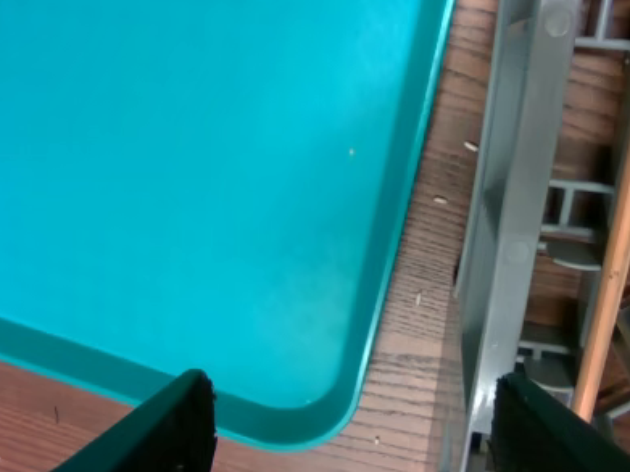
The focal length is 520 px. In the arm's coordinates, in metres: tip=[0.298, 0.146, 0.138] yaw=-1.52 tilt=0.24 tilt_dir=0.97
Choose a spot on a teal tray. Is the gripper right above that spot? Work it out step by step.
Teal tray: pixel (139, 87)
Spot straight below the gripper: (413, 202)
Offset right in the image ≈ -0.130 m
Offset up in the image ≈ 0.046 m
Image right, in the arm's axes = (cos(yaw), sin(yaw)) = (cos(-1.52), sin(-1.52)) = (0.051, -0.999)
Image up, in the arm's axes = (-sin(yaw), cos(yaw)) = (0.999, 0.051)
Move = offset right * image right + offset up * image up = -0.130 * (0.051, -0.999) + 0.046 * (0.999, 0.051) = (0.039, 0.132) m
Goal = tip + move = (0.298, 0.146) + (0.039, 0.132) = (0.337, 0.278) m
Length of the move = sqrt(0.039^2 + 0.132^2) = 0.138 m
Lined up (within 0.02 m)? 0.138 >= 0.02, so no
